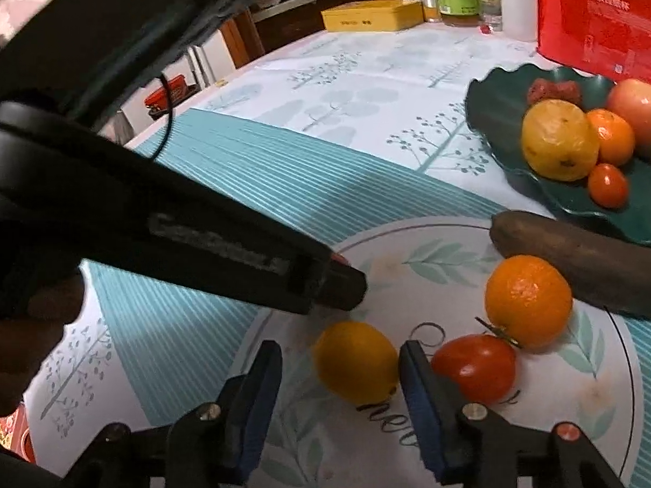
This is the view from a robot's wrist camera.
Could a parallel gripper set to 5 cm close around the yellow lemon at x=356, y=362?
Yes.
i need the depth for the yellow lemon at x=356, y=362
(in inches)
The yellow lemon at x=356, y=362 appears at a camera distance of 4.5 in.
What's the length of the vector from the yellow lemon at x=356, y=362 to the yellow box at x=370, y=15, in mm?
A straight line from the yellow lemon at x=356, y=362 to the yellow box at x=370, y=15 would be 604 mm long.
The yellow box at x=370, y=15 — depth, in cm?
The yellow box at x=370, y=15 has a depth from the camera of 47.2 cm.
